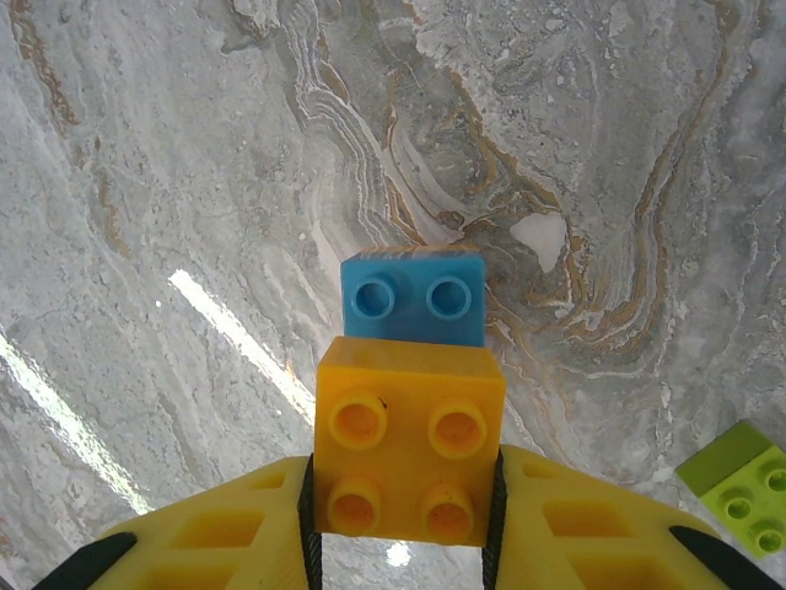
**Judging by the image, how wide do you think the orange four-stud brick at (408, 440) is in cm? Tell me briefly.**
Best guess: 3.2 cm.

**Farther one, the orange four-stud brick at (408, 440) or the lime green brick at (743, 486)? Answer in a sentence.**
It's the lime green brick.

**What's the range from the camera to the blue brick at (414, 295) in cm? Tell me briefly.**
10.4 cm.

